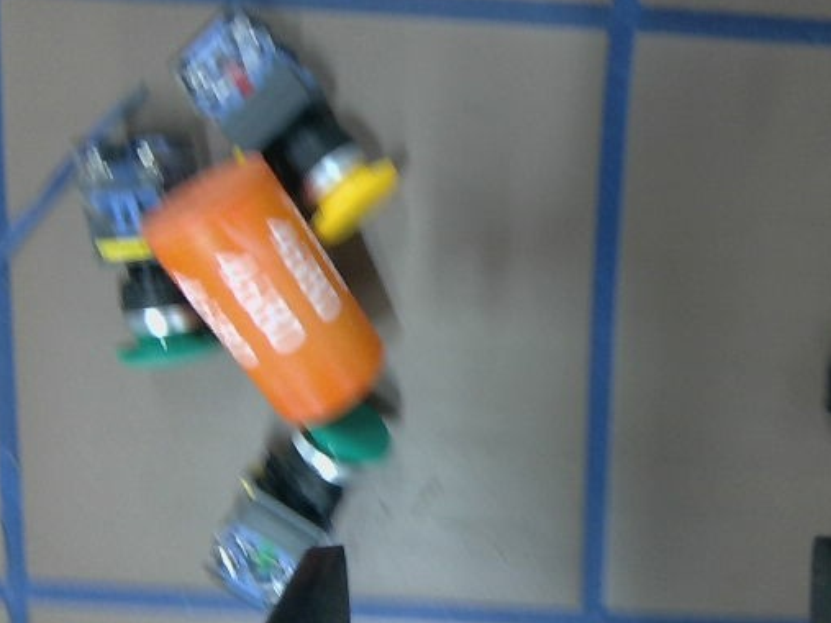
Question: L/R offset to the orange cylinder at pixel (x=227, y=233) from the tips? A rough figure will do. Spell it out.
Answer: left ten centimetres

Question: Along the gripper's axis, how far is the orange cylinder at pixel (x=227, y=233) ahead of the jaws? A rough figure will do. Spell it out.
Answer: eight centimetres

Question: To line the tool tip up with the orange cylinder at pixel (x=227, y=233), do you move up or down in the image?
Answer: up

